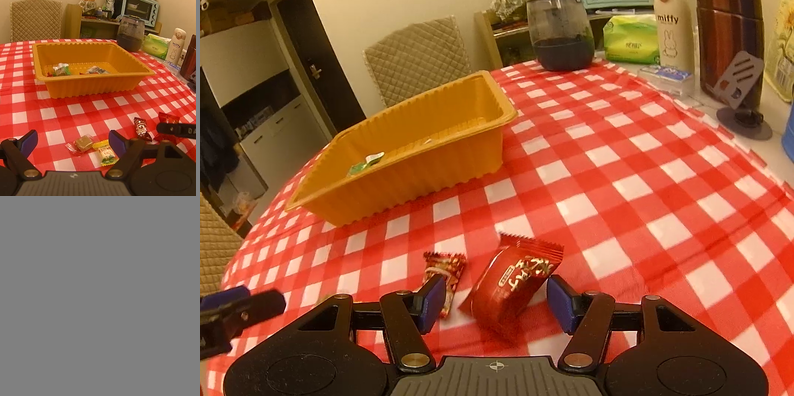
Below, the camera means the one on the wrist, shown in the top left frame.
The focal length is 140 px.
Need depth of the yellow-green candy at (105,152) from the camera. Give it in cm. ~20.5 cm.
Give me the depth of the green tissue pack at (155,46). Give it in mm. ~671 mm.
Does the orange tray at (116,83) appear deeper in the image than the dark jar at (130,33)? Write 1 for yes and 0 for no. 0
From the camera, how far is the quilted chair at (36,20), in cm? ~95.2 cm.
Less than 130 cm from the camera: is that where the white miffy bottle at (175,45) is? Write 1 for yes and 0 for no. 1
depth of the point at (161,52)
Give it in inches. ~26.3 in.
